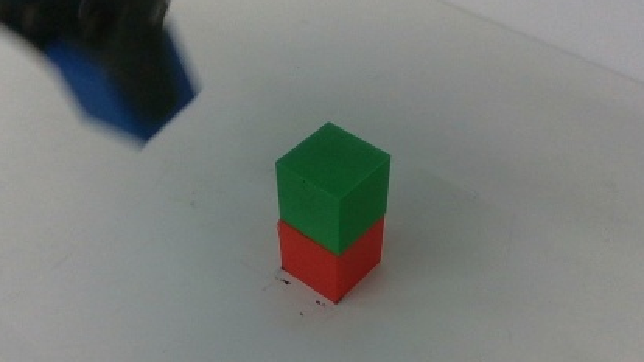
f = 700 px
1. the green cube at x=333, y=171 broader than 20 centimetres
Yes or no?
No.
